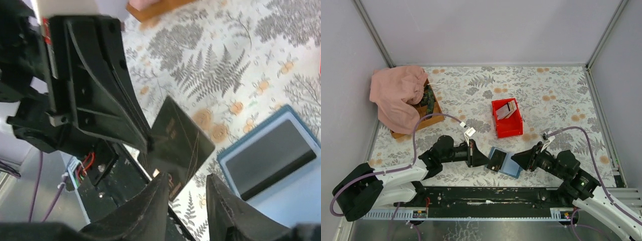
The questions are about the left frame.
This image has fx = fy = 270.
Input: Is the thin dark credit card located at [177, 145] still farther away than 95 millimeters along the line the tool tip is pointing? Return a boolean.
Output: False
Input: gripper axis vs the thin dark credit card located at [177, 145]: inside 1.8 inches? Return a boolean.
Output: True
